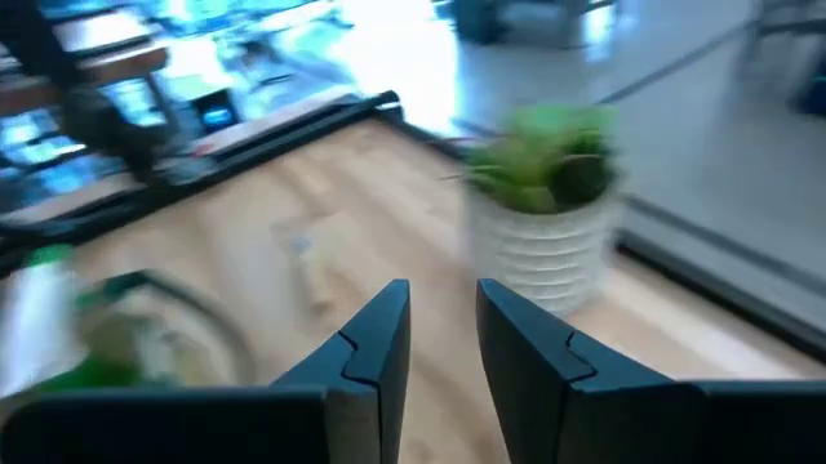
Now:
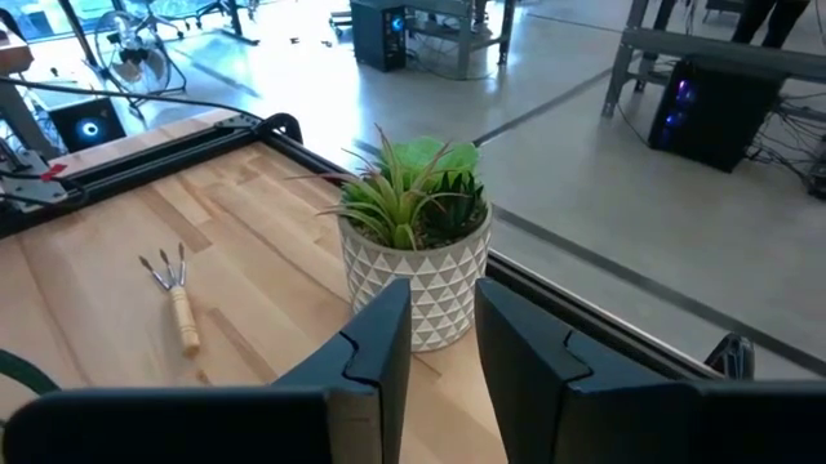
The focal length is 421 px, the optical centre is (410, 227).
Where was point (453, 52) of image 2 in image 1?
[553, 20]
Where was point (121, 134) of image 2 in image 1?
[244, 119]
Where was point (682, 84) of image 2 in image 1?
out of view
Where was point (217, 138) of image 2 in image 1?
[333, 115]
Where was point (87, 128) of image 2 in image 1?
[218, 114]
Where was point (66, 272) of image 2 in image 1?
[217, 235]
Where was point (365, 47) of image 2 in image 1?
[465, 20]
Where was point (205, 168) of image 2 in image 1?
[324, 143]
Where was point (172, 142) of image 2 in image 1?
[296, 119]
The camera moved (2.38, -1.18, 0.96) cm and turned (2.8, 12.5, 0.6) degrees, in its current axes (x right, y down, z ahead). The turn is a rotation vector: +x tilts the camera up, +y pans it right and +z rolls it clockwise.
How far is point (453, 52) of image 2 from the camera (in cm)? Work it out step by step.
Same point in image 1: (553, 20)
Lens distortion: small
With the camera's turn undone = (553, 20) rotated by (-2.8, -12.5, -0.6) degrees = (452, 53)
Shift in x = 452 - 453 = -1 px, too small to triangulate
Depth ≈ 351.7 cm
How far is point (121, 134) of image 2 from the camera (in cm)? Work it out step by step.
Same point in image 1: (244, 119)
Lens distortion: small
With the camera's turn undone = (244, 119) rotated by (-2.8, -12.5, -0.6) degrees = (128, 131)
Shift in x = 128 - 121 = 7 px, too small to triangulate
Depth ≈ 192.8 cm
